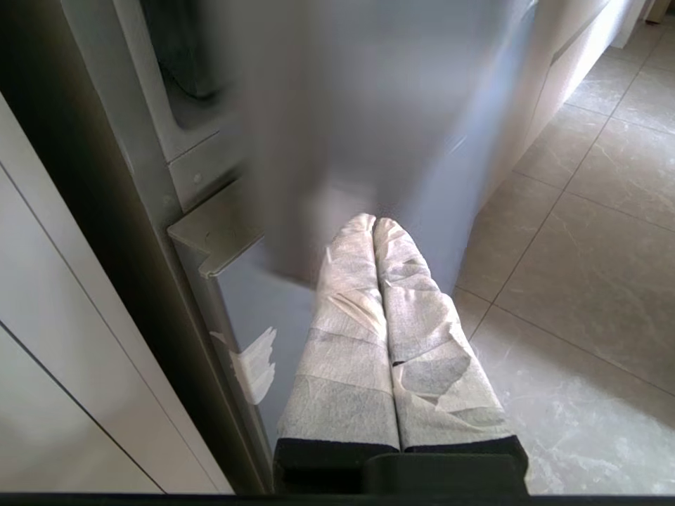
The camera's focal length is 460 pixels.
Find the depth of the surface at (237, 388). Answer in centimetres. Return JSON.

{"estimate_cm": 40.5}

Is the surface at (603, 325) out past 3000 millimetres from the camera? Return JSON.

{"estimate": false}

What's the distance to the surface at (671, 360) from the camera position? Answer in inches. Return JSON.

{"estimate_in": 44.2}

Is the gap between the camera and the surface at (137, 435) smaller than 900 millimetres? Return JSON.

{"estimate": true}

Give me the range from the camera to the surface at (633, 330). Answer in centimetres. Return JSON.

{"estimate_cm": 117.9}

